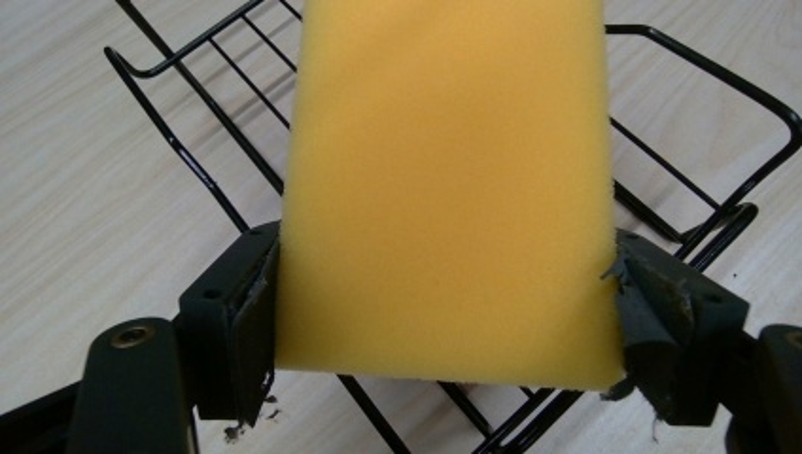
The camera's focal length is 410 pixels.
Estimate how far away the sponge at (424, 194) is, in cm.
8.4
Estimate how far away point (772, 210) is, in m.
0.17
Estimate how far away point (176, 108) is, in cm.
21.2
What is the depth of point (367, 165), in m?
0.08
